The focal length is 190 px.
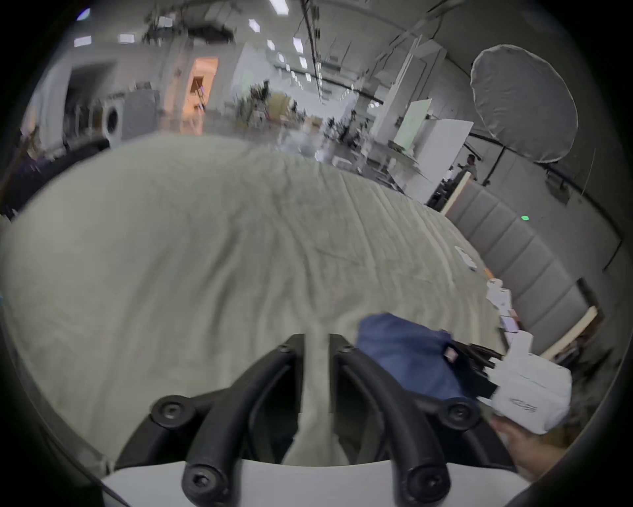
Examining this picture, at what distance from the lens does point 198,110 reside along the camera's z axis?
4460mm

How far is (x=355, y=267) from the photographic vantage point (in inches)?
13.64

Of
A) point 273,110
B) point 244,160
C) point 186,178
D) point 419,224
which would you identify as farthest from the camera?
point 273,110

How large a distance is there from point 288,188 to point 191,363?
1.554 ft

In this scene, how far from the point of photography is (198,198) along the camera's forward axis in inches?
13.14

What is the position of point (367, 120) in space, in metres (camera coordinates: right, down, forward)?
(1.891, -4.960, 5.699)

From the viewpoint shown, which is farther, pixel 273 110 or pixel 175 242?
pixel 273 110

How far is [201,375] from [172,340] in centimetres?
4.9

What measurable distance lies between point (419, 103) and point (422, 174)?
76.39 inches

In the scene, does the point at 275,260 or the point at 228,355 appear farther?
the point at 275,260

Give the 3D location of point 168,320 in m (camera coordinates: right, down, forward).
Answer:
(-0.164, 0.074, 0.158)

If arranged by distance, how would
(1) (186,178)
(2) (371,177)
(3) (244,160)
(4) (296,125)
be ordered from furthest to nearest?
(4) (296,125)
(2) (371,177)
(3) (244,160)
(1) (186,178)

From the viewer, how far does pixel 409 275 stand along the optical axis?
40.2 cm

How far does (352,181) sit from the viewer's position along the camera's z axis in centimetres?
81.8

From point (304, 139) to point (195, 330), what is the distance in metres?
5.354

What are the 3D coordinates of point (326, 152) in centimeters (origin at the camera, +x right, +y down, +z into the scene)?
(22.2, -235.1, 394.5)

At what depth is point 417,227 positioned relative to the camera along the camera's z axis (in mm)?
685

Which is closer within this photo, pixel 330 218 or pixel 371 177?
pixel 330 218

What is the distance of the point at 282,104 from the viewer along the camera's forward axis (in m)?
5.061

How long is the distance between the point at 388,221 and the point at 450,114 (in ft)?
25.115

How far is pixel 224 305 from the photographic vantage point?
0.202 m

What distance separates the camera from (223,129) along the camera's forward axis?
10.806 ft

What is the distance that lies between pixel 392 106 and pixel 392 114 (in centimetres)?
27.2
